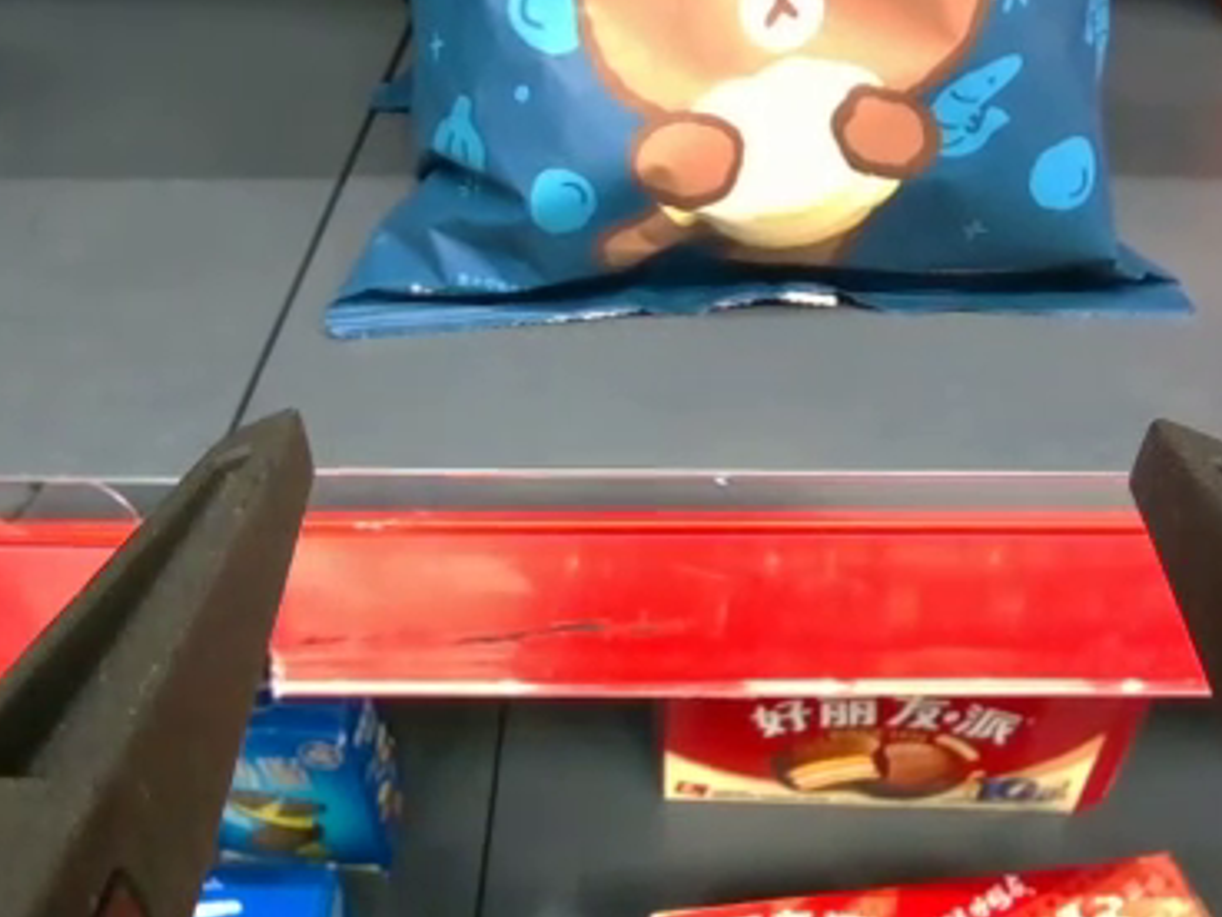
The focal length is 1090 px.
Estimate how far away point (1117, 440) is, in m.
0.23
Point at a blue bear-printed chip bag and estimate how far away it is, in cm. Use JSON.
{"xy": [758, 81], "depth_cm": 22.7}
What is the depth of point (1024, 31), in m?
0.23
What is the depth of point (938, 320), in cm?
27.2
